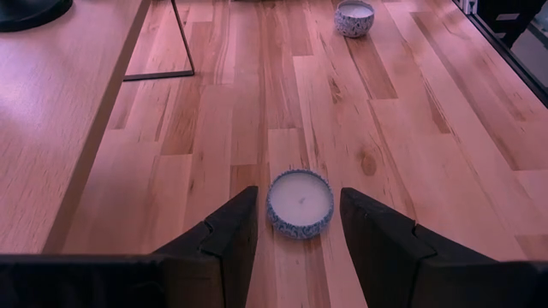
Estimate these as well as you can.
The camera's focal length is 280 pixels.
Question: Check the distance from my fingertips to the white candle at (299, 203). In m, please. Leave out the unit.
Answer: 0.148

